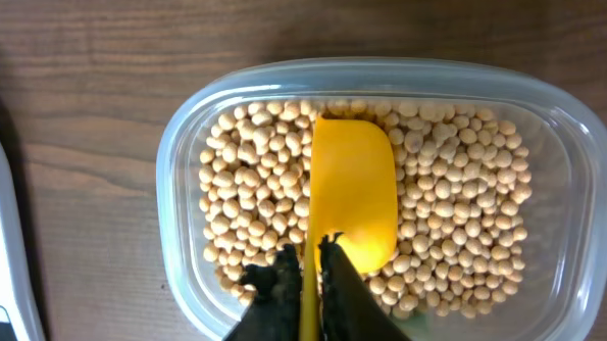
Input: Which direction and how far sideways to align the fingertips with the white scale at (7, 310)?
Output: 205 mm to the left
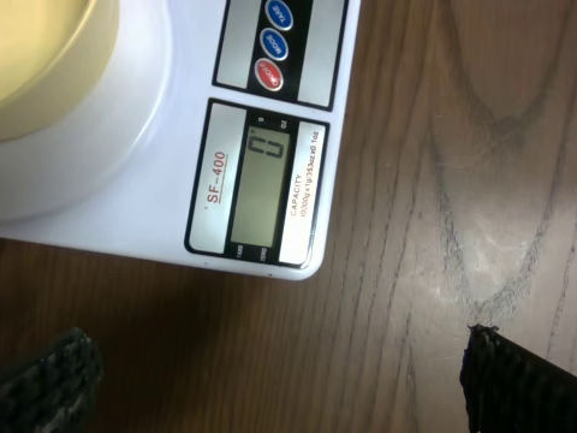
Input: Which direction and how far sideways to align the fingertips with the pale yellow bowl at (1, 59)?
Output: 110 mm to the left
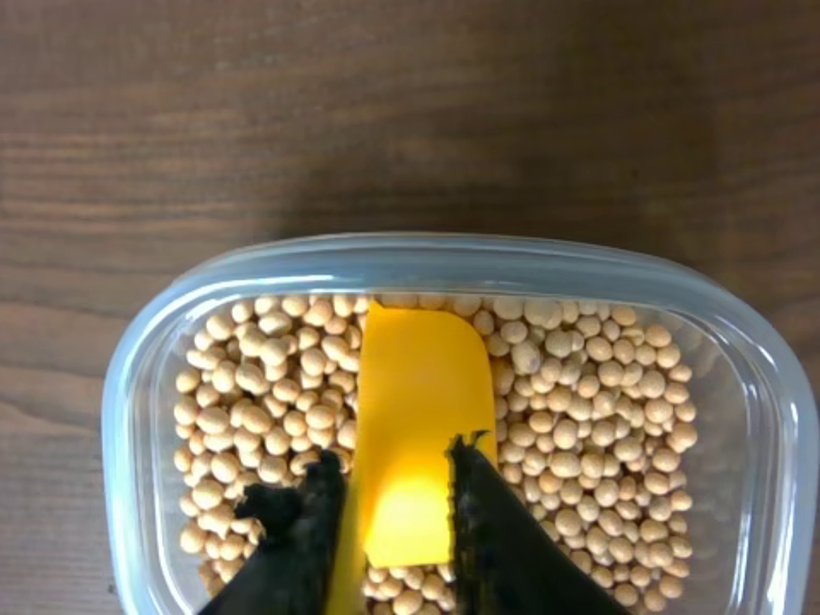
Input: Which direction and how far sideways to align the fingertips with the yellow scoop at (426, 376)?
Output: 9 mm to the right
